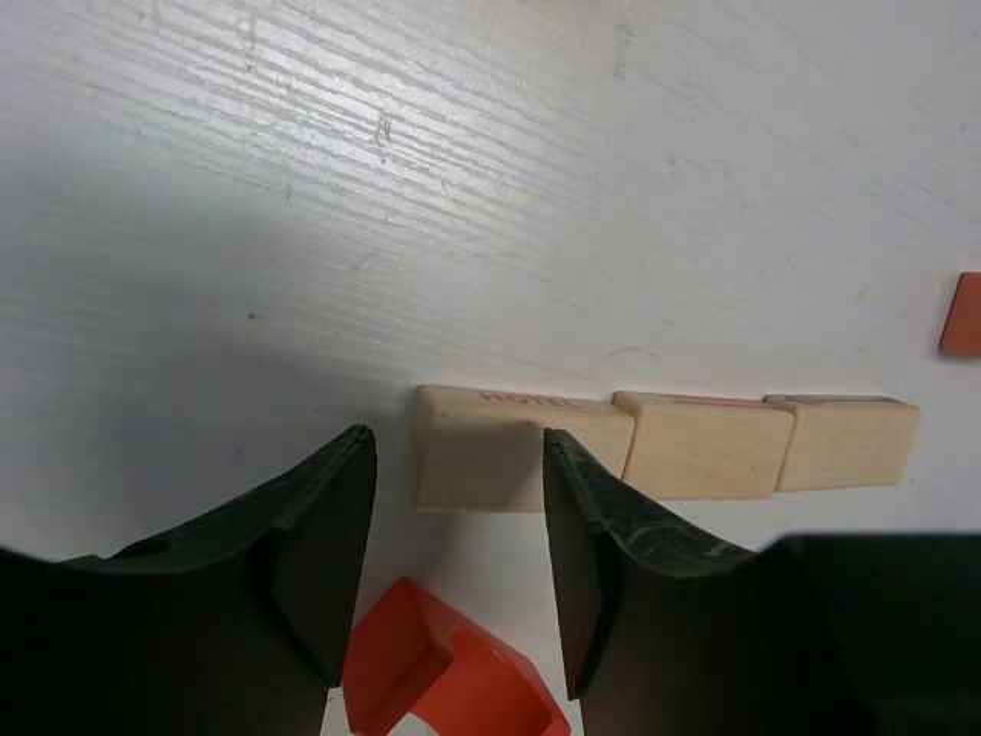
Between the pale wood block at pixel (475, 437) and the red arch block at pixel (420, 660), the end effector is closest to the pale wood block.
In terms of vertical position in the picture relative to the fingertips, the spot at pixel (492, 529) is further down.
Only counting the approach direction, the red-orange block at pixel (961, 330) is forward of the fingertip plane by 7 centimetres.
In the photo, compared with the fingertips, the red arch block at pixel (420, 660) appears lower.
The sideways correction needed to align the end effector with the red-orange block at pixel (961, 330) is 18 centimetres to the right.
